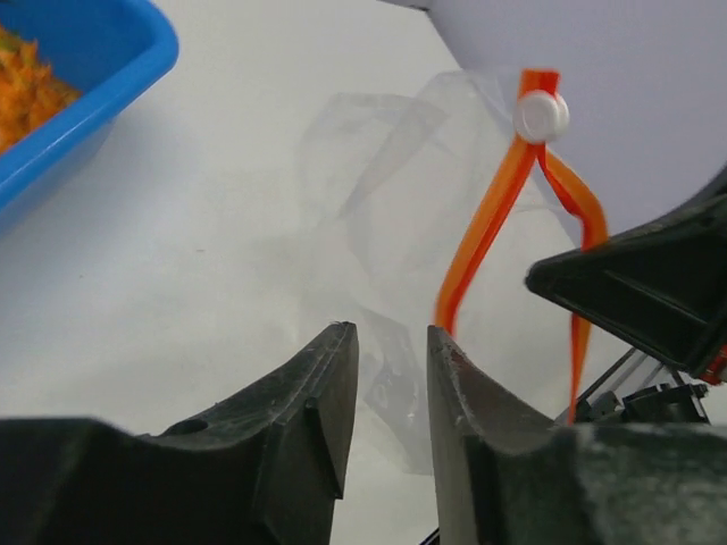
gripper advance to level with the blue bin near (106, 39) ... 27 centimeters
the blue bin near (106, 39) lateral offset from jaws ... left: 21 centimeters
